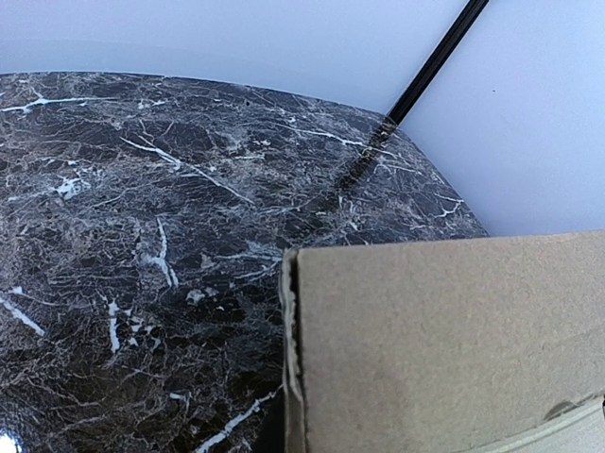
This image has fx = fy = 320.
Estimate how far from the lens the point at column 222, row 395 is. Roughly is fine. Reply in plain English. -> The distance from the camera to the point at column 222, row 395 is 20cm.
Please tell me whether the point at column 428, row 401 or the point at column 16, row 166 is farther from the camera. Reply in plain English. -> From the camera's viewpoint, the farther of the point at column 428, row 401 and the point at column 16, row 166 is the point at column 16, row 166.
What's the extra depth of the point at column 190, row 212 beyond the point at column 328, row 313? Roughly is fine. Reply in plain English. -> The additional distance from the camera to the point at column 190, row 212, beyond the point at column 328, row 313, is 24cm.
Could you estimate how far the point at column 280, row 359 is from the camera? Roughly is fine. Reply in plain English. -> The depth of the point at column 280, row 359 is 24cm.
